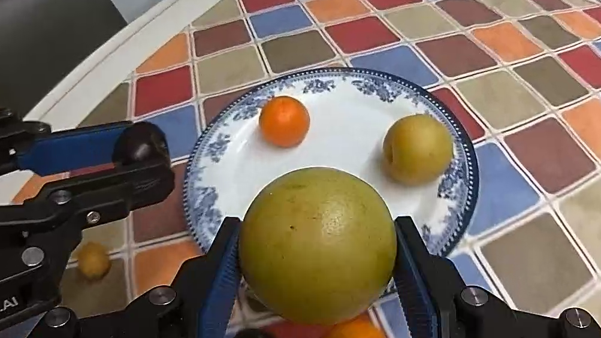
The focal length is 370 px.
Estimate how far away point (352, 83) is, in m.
0.331
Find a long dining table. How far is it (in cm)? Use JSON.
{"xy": [582, 96], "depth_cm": 30.7}
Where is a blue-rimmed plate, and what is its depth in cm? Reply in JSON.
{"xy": [215, 151], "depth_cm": 28.9}
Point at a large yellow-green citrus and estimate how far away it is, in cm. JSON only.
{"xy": [317, 244], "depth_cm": 8.4}
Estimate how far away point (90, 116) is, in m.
0.357
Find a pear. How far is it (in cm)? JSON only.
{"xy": [417, 148], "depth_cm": 23.1}
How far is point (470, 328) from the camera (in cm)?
6.3
